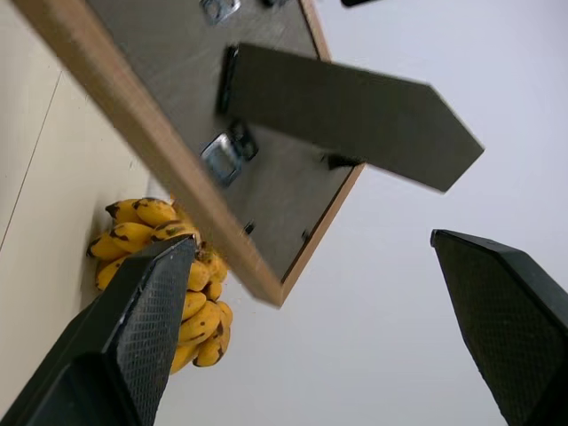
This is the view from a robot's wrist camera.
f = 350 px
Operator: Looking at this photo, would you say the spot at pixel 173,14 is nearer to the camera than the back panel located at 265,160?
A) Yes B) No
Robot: A
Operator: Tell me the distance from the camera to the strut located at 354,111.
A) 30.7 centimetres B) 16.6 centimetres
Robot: B
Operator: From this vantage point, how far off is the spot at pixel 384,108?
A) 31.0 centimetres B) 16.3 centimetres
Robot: B
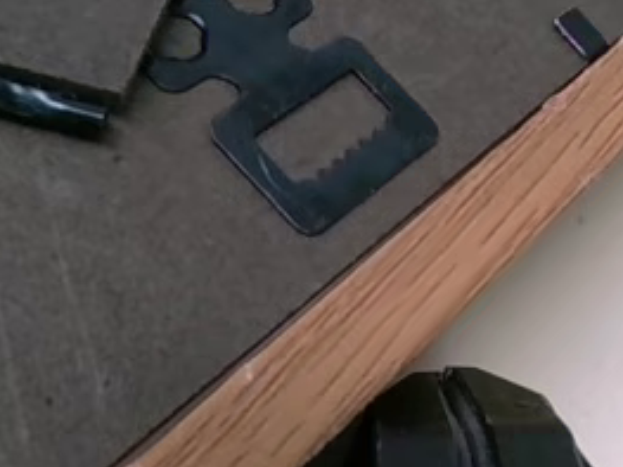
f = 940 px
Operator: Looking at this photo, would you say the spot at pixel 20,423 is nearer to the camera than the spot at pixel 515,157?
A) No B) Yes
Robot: B
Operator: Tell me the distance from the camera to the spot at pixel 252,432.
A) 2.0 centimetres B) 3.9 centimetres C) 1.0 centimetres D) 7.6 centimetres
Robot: D
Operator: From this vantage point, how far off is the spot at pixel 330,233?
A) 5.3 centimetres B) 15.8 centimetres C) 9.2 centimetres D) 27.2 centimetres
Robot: C
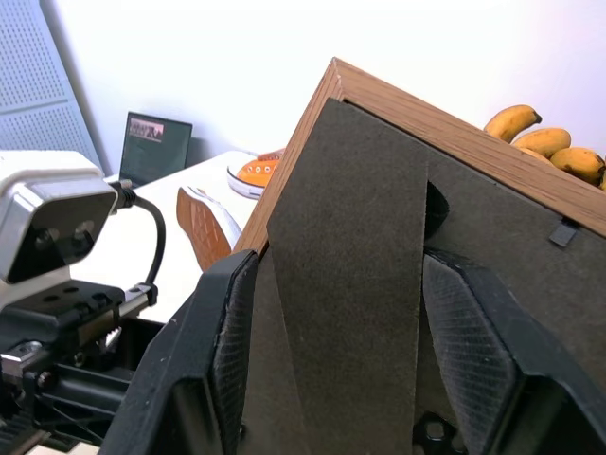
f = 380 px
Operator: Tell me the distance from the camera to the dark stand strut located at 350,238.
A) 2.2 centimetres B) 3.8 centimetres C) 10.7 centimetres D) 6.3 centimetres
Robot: C
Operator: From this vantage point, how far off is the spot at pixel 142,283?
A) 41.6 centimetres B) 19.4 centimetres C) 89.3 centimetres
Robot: B
